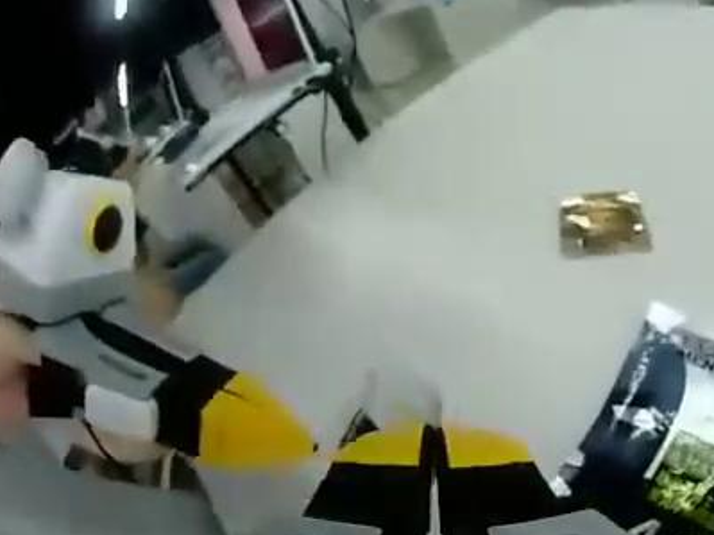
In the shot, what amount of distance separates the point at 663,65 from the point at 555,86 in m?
0.167

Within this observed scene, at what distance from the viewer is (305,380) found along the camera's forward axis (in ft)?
0.899

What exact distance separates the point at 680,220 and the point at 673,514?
19.4 centimetres

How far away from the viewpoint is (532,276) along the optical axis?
232mm

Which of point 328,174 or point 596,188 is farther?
point 328,174

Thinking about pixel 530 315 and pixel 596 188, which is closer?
pixel 530 315

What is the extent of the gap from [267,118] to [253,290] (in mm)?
235

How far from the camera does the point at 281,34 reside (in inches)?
19.36

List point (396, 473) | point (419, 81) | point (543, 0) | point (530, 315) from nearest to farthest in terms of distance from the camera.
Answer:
point (396, 473)
point (530, 315)
point (543, 0)
point (419, 81)

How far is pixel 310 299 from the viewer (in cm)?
34.2

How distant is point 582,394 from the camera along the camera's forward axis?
161 millimetres

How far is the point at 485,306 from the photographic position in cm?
23.6

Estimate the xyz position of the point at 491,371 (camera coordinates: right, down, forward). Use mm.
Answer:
(75, 60, 202)

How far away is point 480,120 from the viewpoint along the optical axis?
0.437m

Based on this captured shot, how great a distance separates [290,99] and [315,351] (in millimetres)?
359

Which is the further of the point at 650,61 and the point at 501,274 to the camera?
the point at 650,61

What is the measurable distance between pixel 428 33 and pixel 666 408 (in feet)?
10.457

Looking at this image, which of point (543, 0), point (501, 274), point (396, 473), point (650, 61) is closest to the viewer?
point (396, 473)

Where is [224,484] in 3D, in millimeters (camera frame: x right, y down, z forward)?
(-107, 159, 240)

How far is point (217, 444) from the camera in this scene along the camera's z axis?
0.428 ft

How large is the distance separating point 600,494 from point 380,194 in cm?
35.9

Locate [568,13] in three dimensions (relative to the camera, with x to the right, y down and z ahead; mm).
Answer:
(499, -656, 693)

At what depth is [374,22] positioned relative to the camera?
9.514ft
